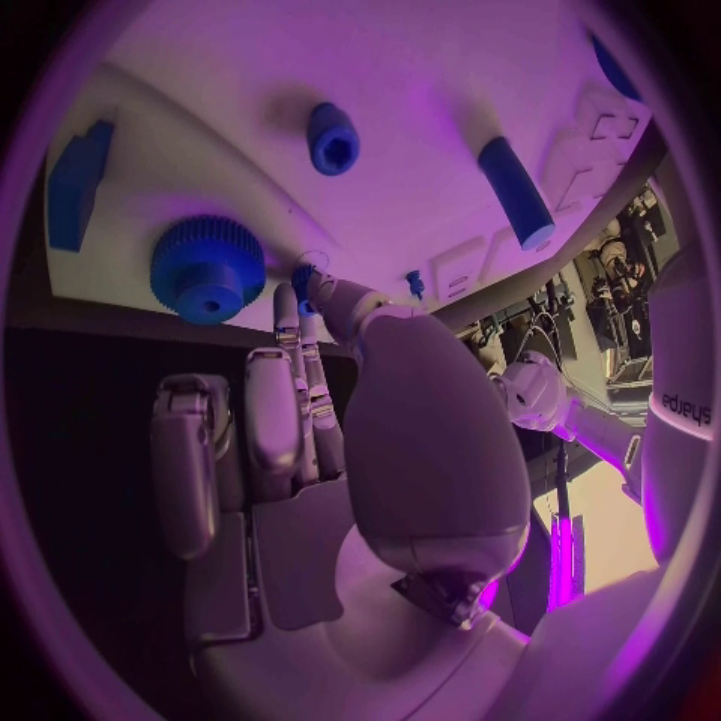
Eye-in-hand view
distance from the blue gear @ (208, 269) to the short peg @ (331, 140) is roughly seven centimetres
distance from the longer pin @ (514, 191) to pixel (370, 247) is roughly nine centimetres
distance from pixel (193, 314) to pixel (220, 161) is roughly six centimetres
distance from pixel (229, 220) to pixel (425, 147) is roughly nine centimetres
